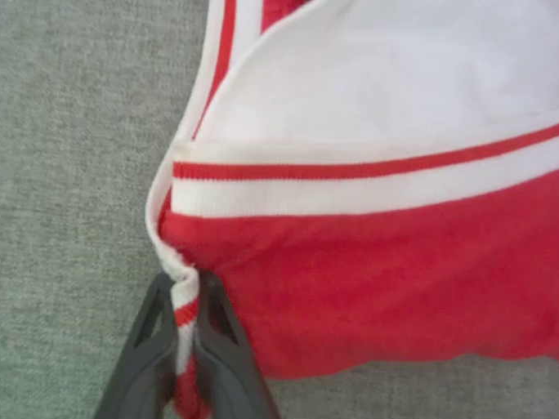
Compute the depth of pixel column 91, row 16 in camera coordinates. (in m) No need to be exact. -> Roughly 0.11 m
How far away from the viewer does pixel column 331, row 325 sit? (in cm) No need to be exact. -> Roughly 10 cm
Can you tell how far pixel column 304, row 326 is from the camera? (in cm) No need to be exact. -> Roughly 10 cm
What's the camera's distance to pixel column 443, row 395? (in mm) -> Roughly 113 mm
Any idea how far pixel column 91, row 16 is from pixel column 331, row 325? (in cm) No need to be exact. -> Roughly 11 cm
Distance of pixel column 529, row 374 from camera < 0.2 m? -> Yep
